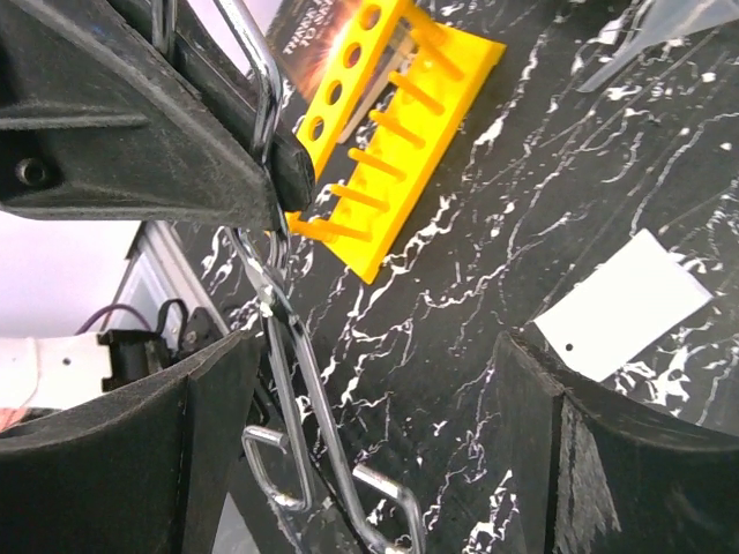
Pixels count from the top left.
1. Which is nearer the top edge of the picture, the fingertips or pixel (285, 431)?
the fingertips
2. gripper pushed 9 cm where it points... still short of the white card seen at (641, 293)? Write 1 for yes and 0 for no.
1
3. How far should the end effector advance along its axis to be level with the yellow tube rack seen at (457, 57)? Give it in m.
0.337
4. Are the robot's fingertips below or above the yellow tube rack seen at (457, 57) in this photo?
below
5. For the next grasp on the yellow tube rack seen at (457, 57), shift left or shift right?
right
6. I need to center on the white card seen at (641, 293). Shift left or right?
right
